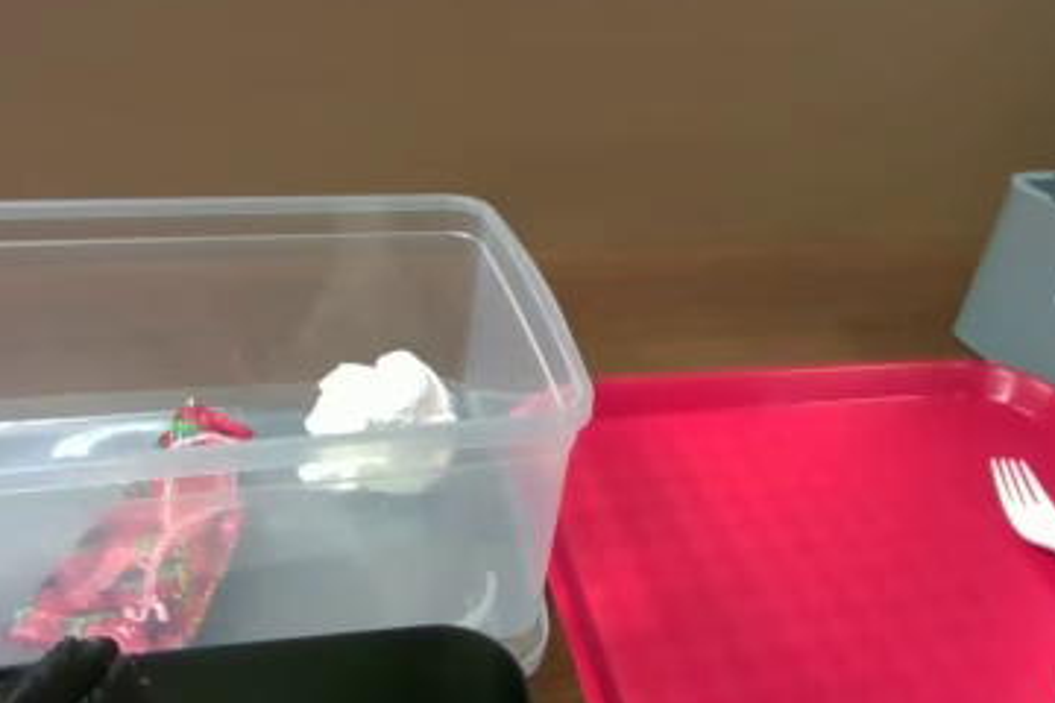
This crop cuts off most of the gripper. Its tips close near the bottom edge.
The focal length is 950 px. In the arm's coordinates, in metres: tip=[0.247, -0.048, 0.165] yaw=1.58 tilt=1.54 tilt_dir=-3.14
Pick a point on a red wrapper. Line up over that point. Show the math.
Red wrapper: pixel (130, 584)
Where the gripper would land: below the picture
Offset right in the picture ≈ -0.116 m
Offset up in the picture ≈ 0.126 m
Picture right, in the arm's axes = (cos(yaw), sin(yaw)) = (cos(1.58), sin(1.58)) = (-0.009, 1.000)
Picture up, in the arm's axes = (-sin(yaw), cos(yaw)) = (-1.000, -0.009)
Move = offset right × picture right + offset up × picture up = -0.116 × (-0.009, 1.000) + 0.126 × (-1.000, -0.009) = (-0.125, -0.117) m
Target = tip + move = (0.247, -0.048) + (-0.125, -0.117) = (0.122, -0.165) m
Distance to move = √((-0.125)² + (-0.117)²) = 0.171 m
Lined up already (within 0.02 m)? 0.171 ≥ 0.02, so no
